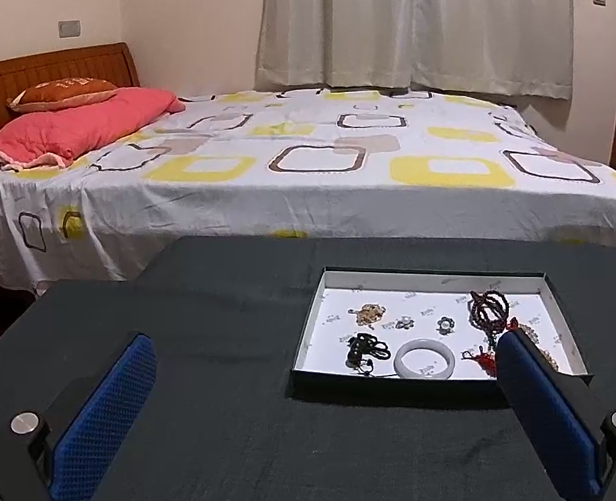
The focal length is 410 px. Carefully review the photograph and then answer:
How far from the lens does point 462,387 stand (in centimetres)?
37.8

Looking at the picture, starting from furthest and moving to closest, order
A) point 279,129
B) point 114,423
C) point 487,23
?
point 487,23 → point 279,129 → point 114,423

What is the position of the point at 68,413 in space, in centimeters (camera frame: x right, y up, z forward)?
(-5.3, -3.7, 7.6)

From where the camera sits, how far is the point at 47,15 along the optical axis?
1.446 meters

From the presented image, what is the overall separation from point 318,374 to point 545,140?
7.075 feet

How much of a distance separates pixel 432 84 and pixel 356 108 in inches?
23.15

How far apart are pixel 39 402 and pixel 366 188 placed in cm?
64.8

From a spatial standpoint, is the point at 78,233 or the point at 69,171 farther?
the point at 69,171

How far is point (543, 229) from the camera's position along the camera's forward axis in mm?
715

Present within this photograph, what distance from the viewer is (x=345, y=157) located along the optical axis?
0.965 meters

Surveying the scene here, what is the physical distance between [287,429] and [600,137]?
241.9cm

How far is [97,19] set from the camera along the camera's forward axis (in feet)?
5.936

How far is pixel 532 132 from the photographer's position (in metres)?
1.409

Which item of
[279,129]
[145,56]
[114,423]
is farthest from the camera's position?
[145,56]

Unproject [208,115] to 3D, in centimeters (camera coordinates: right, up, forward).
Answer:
(-41.0, 54.4, 159.3)

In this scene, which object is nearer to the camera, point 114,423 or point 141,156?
point 114,423

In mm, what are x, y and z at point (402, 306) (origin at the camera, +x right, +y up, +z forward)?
(126, -77, 544)

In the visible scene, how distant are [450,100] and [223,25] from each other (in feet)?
4.158

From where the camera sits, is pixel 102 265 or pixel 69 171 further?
pixel 69 171

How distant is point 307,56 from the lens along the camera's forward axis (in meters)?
1.945

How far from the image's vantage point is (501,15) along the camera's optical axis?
1.635 m

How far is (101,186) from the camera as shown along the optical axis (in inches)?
34.89

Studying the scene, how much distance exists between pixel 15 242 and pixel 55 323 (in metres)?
0.616
